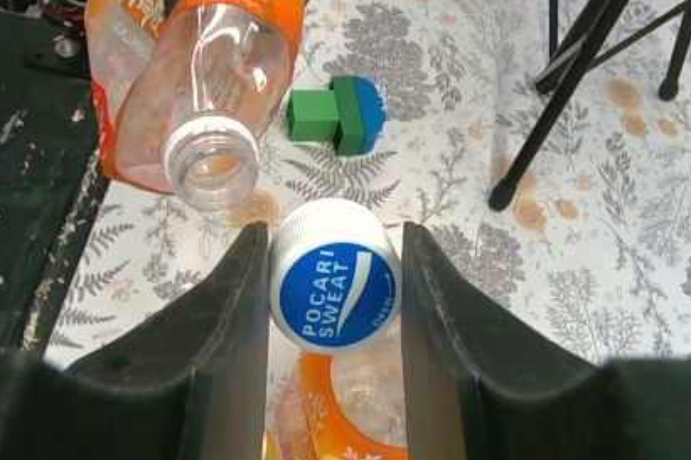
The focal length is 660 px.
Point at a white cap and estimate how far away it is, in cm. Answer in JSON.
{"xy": [334, 262], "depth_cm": 13.5}
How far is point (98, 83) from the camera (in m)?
0.30
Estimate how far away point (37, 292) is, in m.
0.47
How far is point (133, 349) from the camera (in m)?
0.08
